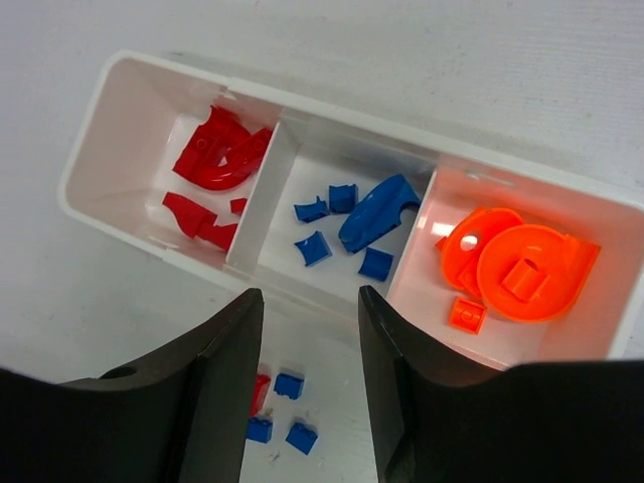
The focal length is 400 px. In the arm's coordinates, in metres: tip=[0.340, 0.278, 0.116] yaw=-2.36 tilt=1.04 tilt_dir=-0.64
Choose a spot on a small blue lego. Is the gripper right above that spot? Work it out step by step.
Small blue lego: pixel (314, 247)
Where the gripper would land: (354, 298)
Gap right in the picture ≈ -0.020 m
Gap up in the picture ≈ 0.030 m
Picture right, in the arm's axes = (cos(yaw), sin(yaw)) = (cos(-2.36), sin(-2.36)) = (-0.710, -0.704)
Picture up, in the arm's axes = (-sin(yaw), cos(yaw)) = (0.704, -0.710)
Move = gap right · picture right + gap up · picture up = -0.020 · (-0.710, -0.704) + 0.030 · (0.704, -0.710) = (0.035, -0.007) m
Target = tip + move = (0.340, 0.278) + (0.035, -0.007) = (0.375, 0.271) m
Length of the move = √(0.035² + (-0.007)²) = 0.036 m
Lined up (within 0.02 m)? 0.036 ≥ 0.02, so no
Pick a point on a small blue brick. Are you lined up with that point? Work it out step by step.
Small blue brick: pixel (289, 386)
Where the gripper would land: (354, 298)
Gap right in the picture ≈ -0.039 m
Gap up in the picture ≈ -0.051 m
Picture right, in the arm's axes = (cos(yaw), sin(yaw)) = (cos(-2.36), sin(-2.36)) = (-0.710, -0.704)
Picture up, in the arm's axes = (-sin(yaw), cos(yaw)) = (0.704, -0.710)
Move = gap right · picture right + gap up · picture up = -0.039 · (-0.710, -0.704) + (-0.051) · (0.704, -0.710) = (-0.008, 0.064) m
Target = tip + move = (0.340, 0.278) + (-0.008, 0.064) = (0.332, 0.342) m
Length of the move = √((-0.008)² + 0.064²) = 0.064 m
Lined up (within 0.02 m)? 0.064 ≥ 0.02, so no
